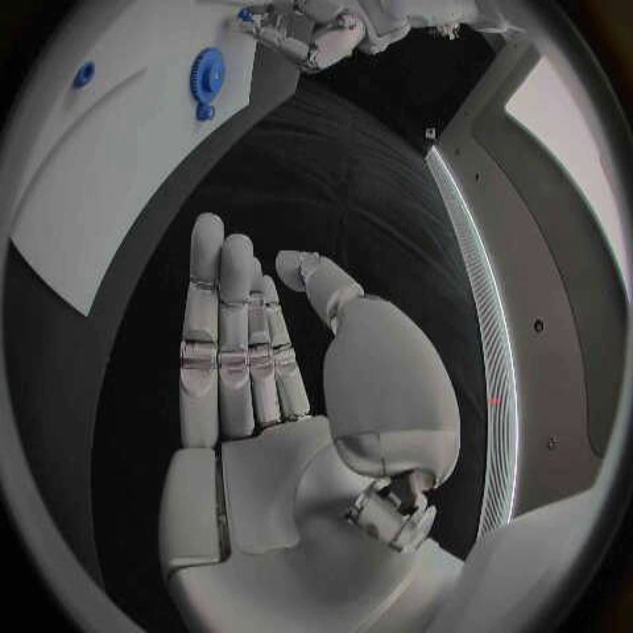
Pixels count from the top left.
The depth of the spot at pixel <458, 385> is 0.87 m.
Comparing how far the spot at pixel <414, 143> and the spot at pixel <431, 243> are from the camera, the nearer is the spot at pixel <431, 243>.
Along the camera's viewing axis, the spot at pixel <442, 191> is 1.87 m out.
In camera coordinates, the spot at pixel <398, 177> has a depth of 1.42 m.
